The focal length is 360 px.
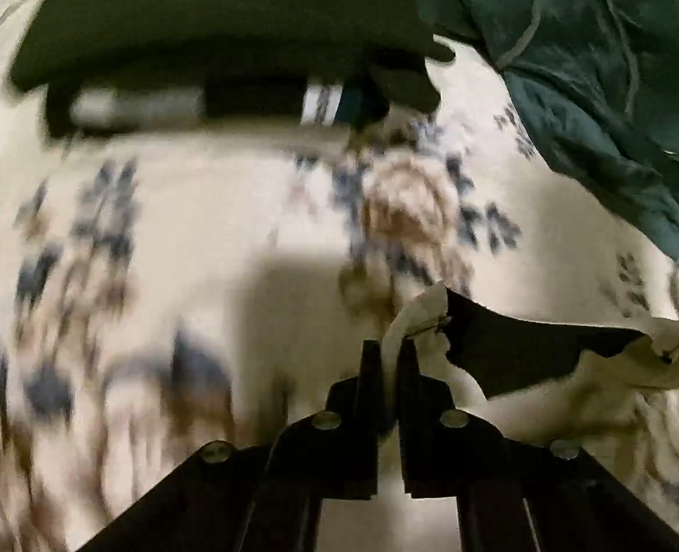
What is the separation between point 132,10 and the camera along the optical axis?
0.14 metres

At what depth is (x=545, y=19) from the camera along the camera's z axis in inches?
14.41

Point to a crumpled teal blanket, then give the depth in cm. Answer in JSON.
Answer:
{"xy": [585, 24], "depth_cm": 36.7}

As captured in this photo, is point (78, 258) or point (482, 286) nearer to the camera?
point (78, 258)

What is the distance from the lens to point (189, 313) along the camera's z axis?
21.5cm

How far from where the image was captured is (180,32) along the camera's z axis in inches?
6.35

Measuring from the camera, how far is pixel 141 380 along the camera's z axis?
0.19 metres

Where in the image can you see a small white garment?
[533, 402]

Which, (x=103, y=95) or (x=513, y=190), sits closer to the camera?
(x=103, y=95)

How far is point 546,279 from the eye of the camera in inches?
12.07

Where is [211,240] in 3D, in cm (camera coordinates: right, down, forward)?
(-8.8, -2.3, 23.3)

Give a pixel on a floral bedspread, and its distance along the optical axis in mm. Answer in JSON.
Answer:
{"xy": [208, 222], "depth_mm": 236}

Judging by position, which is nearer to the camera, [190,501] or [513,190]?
[190,501]

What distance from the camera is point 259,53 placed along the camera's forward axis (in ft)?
0.62

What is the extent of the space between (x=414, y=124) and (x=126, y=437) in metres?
0.35

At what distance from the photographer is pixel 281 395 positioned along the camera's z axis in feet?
0.71

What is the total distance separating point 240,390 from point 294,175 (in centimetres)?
16.0

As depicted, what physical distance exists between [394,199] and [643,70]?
0.53 meters

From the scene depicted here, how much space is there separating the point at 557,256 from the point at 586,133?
0.20 meters

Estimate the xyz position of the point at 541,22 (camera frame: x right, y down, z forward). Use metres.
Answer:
(0.288, -0.375, 0.366)
